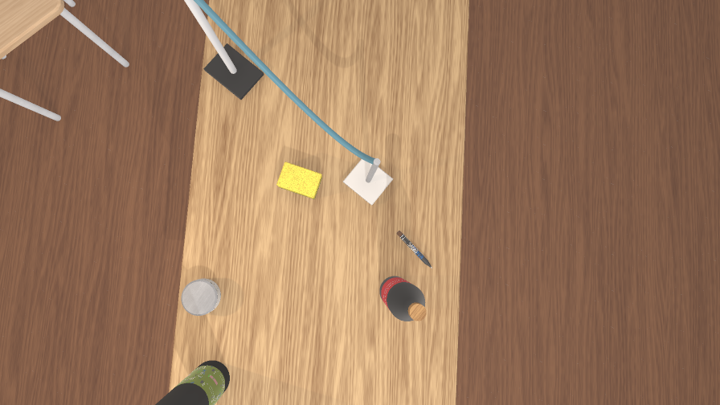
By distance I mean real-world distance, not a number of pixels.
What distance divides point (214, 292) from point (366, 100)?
61.3 centimetres

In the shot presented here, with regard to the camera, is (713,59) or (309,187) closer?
(309,187)

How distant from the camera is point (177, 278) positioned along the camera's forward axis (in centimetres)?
172.6

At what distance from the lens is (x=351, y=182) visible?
1007mm

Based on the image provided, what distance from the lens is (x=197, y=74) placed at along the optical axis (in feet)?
5.96

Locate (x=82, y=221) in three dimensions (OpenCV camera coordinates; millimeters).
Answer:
(-1209, 82, 1728)

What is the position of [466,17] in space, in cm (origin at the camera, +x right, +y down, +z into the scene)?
(29.0, -50.5, 108.3)

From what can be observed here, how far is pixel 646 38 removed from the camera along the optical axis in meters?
1.95

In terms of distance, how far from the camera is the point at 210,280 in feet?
3.16

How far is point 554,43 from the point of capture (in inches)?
75.76

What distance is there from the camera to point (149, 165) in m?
1.77

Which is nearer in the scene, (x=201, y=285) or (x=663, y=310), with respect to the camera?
(x=201, y=285)

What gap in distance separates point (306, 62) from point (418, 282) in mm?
643

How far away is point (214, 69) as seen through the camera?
3.337 feet

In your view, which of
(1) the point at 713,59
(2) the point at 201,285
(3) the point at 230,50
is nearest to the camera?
(2) the point at 201,285

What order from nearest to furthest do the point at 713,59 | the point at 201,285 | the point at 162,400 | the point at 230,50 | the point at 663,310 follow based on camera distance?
the point at 162,400 < the point at 201,285 < the point at 230,50 < the point at 663,310 < the point at 713,59

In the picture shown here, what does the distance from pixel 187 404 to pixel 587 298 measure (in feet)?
5.68

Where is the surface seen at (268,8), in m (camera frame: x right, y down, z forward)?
(-0.243, -0.516, 1.056)

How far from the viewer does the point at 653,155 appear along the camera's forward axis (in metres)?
1.90

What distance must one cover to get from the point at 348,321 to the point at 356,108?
54.6 cm

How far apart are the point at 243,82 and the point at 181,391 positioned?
2.361ft

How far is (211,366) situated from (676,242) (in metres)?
2.06
